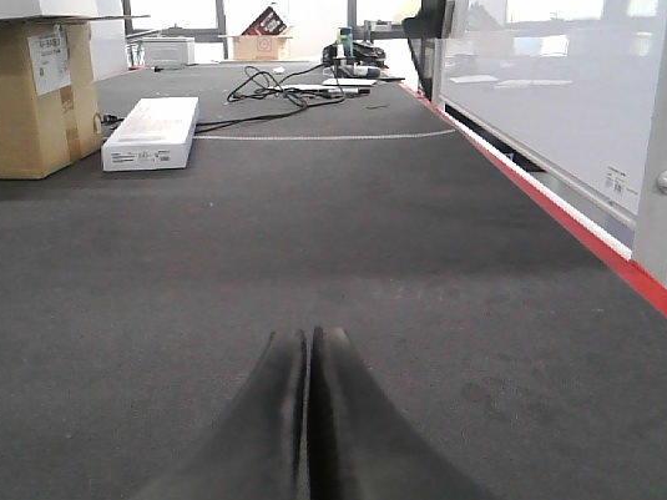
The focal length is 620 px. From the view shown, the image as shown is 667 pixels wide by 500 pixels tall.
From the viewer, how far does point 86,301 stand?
0.583 metres

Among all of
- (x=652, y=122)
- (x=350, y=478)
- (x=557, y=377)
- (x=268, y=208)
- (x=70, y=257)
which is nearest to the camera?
(x=350, y=478)

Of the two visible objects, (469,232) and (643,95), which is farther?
(469,232)

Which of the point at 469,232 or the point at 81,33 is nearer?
the point at 469,232

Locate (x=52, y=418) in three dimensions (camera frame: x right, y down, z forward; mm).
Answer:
(-188, 113, 416)

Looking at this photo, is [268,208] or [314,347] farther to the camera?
[268,208]

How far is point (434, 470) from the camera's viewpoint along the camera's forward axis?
74 mm

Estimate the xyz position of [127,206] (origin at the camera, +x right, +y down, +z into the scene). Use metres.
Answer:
(-0.290, -0.062, 0.860)

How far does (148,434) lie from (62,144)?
788mm

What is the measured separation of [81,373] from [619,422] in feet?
1.242

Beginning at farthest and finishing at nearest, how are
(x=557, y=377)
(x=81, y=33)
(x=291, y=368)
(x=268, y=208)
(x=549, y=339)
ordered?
(x=81, y=33), (x=268, y=208), (x=549, y=339), (x=557, y=377), (x=291, y=368)

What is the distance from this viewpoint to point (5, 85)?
933 mm

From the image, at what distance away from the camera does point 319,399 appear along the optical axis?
0.098 m

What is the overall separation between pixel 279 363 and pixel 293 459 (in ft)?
0.087

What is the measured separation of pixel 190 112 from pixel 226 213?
572mm

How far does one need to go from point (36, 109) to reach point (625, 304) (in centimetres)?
86.8

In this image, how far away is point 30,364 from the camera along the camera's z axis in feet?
1.569

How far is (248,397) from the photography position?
0.097m

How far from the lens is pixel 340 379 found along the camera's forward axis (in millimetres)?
96

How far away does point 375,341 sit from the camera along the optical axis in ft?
1.680

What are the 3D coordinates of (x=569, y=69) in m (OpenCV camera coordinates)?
(0.330, -0.254, 0.872)

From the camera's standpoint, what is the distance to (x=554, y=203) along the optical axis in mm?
859

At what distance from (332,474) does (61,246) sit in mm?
714
